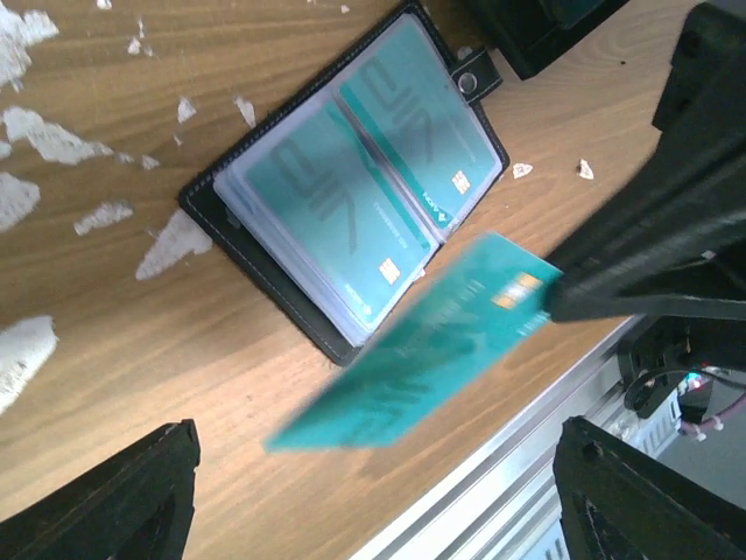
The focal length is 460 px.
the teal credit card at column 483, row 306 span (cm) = 7.4
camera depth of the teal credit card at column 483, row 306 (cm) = 11.5
